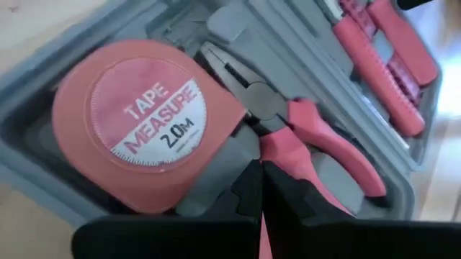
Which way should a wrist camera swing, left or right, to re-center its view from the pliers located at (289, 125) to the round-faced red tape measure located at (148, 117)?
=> left
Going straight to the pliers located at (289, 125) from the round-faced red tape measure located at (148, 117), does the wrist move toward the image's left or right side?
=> right
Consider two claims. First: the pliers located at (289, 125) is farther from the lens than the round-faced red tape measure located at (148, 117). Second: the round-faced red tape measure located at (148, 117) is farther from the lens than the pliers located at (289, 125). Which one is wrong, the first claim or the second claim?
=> the second claim
